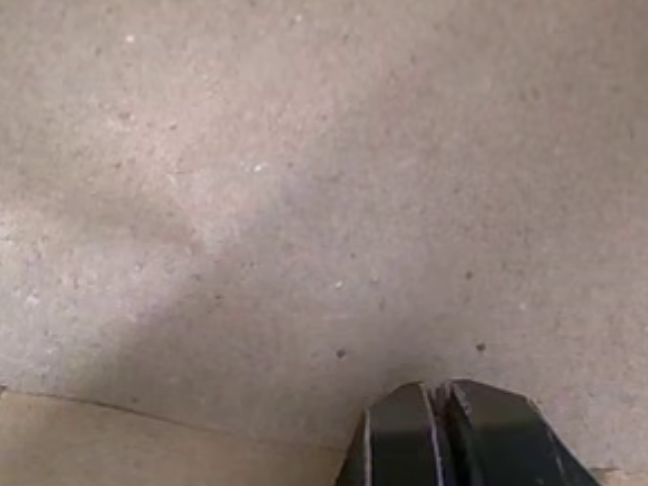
**Question:** camera to the spot at pixel (x=381, y=277) distance pls
(Unit: cm)
**Answer:** 11.3 centimetres

**Question:** how about the spot at pixel (x=30, y=90), is it farther than 20 centimetres from the camera
**Answer:** No

**Question:** depth check: the spot at pixel (x=25, y=471) vs the spot at pixel (x=228, y=67), which is farther
**Answer:** The spot at pixel (x=228, y=67)

